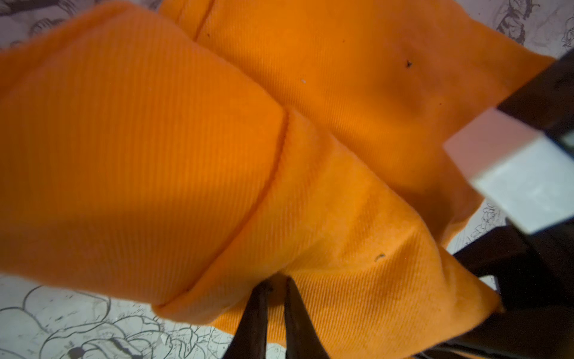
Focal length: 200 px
Query: Measure the straight-line distance from point (338,259) to point (375,310). Give it in inches. Round it.
Result: 1 inch
Query: Measure the straight-line distance from point (231,186) to point (368,110).
a: 4 inches b: 7 inches
Result: a: 4 inches
Query: Measure the straight-line distance from point (438,284) to point (389,287). Give it in inches. Round it.
Result: 1 inch
Query: Identify whichever of point (338,259) and point (231,186) lies farther from the camera.
a: point (231,186) b: point (338,259)
Result: b: point (338,259)
Query: Work out how far point (376,277) is from the camera's viewpoint. Give it in inches. Round it.
Result: 4 inches
